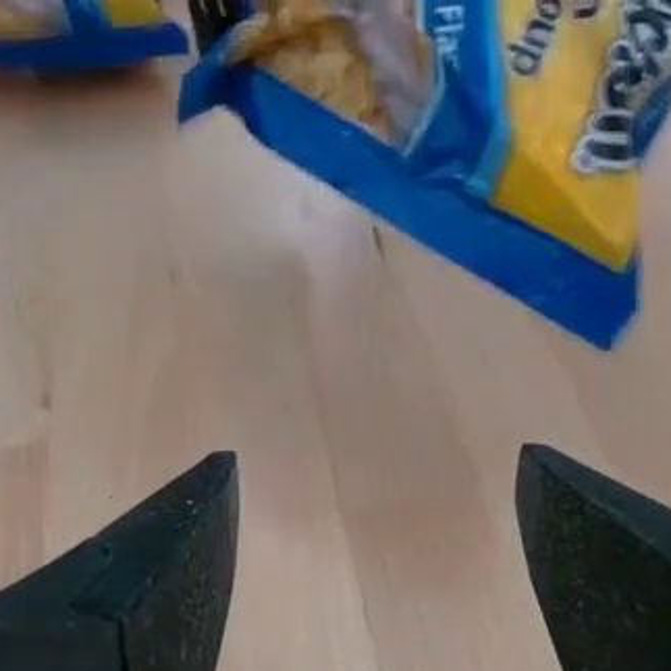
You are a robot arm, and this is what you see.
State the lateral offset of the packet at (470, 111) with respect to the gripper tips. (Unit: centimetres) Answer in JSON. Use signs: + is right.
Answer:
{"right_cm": 2.3}
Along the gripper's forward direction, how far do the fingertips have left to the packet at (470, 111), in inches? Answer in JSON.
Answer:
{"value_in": 2.3}
